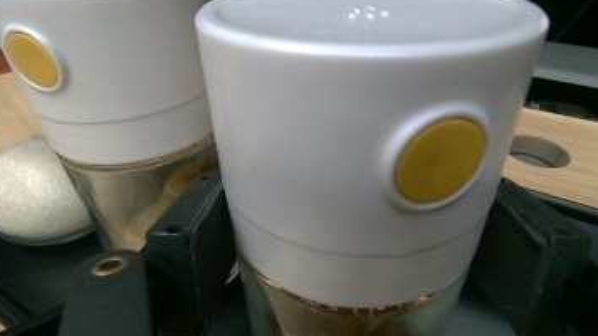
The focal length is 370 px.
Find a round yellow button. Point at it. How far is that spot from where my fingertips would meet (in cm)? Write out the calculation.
Where the fingertips would meet: at (345, 187), depth ≈ 11.2 cm
Round yellow button: at (439, 160), depth ≈ 4.6 cm
Ahead = object depth − fingertip depth = 4.6 − 11.2 = -6.6 cm
Right of the fingertips ≈ 0.7 cm
Down from the fingertips ≈ -0.7 cm
Straight-line distance = √(ahead² + right² + down²) = √((-6.6)² + 0.7² + (-0.7)²) = 6.7 cm
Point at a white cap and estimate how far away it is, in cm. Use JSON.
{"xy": [91, 22], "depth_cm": 8.6}
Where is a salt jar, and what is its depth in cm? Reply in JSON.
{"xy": [31, 205], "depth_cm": 16.9}
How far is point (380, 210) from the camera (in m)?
0.051
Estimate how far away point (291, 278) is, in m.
0.063
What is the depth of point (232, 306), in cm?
16.1
